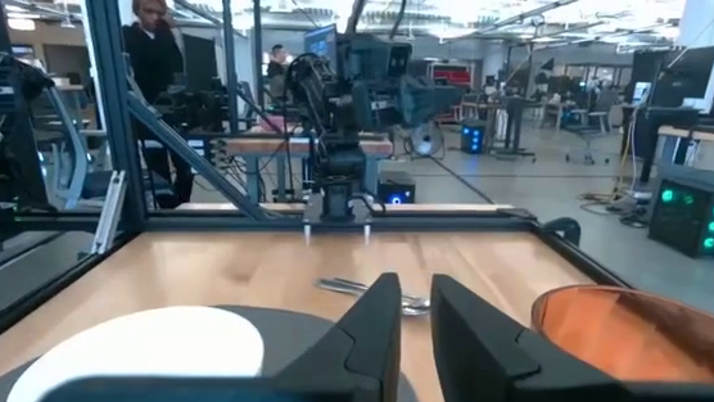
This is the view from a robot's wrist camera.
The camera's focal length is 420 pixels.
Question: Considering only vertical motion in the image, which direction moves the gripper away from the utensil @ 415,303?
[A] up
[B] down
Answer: A

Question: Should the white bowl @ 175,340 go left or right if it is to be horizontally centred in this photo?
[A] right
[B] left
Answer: A

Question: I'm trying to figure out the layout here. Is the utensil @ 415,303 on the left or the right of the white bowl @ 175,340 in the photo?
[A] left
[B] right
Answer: B

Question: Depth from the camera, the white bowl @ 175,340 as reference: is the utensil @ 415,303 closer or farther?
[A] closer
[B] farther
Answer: B

